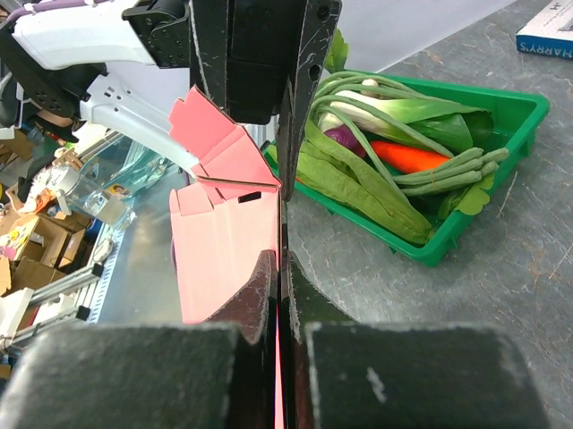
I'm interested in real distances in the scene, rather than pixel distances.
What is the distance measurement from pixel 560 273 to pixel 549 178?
0.122 m

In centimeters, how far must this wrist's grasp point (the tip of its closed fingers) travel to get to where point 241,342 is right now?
11.0

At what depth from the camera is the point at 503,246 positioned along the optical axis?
39.6 cm

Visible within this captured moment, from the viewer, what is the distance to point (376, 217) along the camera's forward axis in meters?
0.435

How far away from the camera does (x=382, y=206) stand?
431mm

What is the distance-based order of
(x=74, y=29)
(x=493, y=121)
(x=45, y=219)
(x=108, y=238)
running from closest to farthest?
1. (x=74, y=29)
2. (x=493, y=121)
3. (x=108, y=238)
4. (x=45, y=219)

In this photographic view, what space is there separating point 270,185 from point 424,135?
373mm

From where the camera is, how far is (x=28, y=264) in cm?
225.5

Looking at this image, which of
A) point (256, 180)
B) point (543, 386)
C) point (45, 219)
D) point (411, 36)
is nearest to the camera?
point (256, 180)

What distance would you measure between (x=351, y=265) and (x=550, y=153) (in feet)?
0.926

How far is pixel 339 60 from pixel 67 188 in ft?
2.112

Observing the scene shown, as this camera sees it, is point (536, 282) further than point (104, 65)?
No

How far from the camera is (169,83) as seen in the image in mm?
770

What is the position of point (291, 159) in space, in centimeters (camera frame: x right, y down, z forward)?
(0.4, -3.5, 22.3)

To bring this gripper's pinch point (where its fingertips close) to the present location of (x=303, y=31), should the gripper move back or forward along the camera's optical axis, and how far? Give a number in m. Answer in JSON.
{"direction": "forward", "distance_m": 0.057}

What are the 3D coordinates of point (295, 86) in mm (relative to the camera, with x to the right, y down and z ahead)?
(7, -80, 217)

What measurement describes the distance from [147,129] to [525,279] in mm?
501

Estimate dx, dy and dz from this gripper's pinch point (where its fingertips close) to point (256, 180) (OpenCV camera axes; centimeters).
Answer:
(-1.1, -3.4, 1.0)

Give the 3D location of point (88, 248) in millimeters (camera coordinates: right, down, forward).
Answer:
(-1534, 265, 2710)

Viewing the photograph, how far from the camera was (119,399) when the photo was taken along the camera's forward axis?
0.030 metres

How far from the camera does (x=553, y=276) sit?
1.163 ft

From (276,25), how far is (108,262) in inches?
31.27

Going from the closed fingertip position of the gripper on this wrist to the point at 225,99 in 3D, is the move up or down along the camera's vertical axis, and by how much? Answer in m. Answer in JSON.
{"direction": "up", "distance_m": 0.087}

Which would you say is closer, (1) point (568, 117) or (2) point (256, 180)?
(2) point (256, 180)

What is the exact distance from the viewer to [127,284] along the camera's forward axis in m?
0.751

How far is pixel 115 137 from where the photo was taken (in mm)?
1218

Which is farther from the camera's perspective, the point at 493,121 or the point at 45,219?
the point at 45,219
